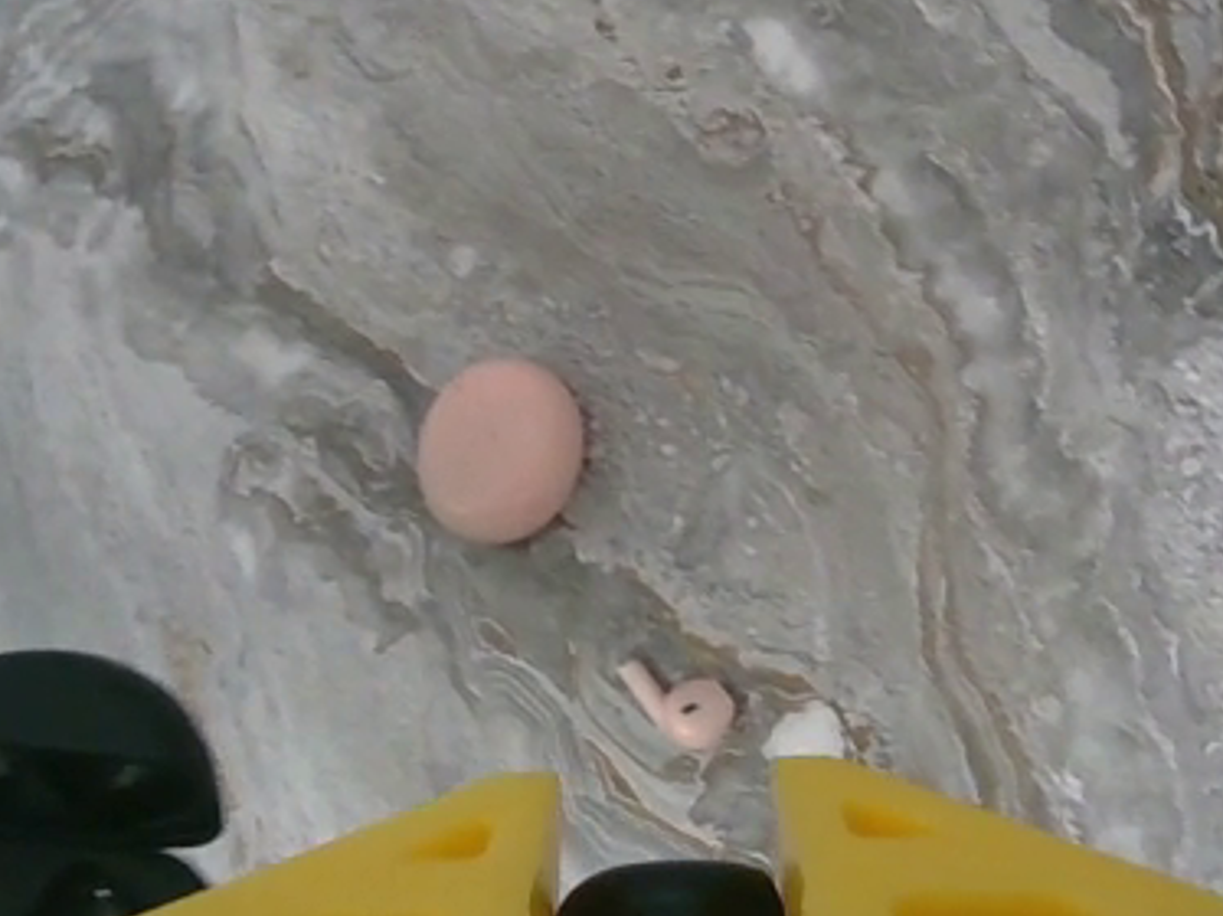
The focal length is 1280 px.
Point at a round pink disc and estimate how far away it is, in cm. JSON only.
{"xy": [498, 453], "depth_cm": 33.3}
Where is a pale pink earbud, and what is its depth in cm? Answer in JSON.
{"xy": [694, 714], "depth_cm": 29.6}
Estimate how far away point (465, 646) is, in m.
0.345
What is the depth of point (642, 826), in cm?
30.2
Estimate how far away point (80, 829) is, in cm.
15.6
